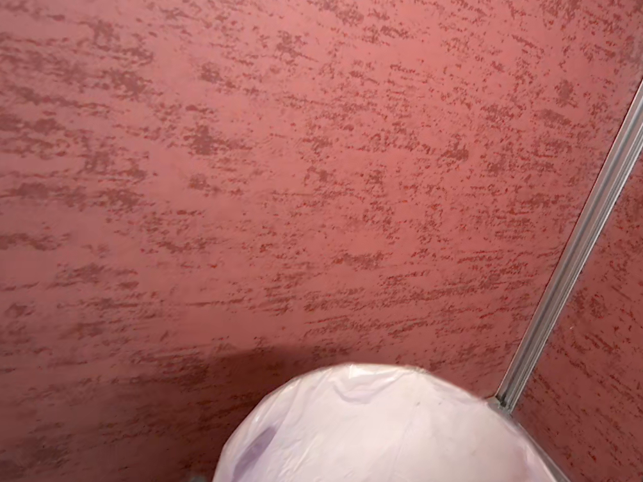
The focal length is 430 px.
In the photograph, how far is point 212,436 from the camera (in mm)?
575

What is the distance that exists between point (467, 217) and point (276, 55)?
1.054ft

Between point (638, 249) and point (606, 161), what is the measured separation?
149mm

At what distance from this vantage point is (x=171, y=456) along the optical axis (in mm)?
565

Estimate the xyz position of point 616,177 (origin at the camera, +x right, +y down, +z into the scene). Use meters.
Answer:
(0.497, -0.103, 0.644)

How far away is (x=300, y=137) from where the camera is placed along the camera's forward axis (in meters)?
0.425

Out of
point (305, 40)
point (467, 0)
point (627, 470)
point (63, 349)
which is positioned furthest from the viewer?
point (627, 470)

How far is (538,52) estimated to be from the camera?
0.484 meters

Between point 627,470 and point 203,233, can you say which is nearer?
point 203,233

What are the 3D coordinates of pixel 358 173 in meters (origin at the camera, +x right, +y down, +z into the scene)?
(0.043, -0.068, 0.468)

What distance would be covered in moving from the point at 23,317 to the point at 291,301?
0.749ft

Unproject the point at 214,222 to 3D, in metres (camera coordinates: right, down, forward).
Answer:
(-0.093, -0.016, 0.436)

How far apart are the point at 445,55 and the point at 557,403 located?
26.51 inches

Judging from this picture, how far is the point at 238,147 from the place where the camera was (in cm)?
40.9

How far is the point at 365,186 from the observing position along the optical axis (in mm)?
479

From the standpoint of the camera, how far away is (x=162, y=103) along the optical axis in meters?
0.373

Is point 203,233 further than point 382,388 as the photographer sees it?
Yes

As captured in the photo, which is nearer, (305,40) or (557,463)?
(305,40)

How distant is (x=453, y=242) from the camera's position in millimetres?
582

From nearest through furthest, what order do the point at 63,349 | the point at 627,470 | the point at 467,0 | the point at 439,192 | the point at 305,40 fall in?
1. the point at 305,40
2. the point at 467,0
3. the point at 63,349
4. the point at 439,192
5. the point at 627,470

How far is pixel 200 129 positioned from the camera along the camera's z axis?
39.1 cm

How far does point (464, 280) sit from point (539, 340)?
0.295 metres

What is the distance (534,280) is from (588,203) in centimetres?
16.0
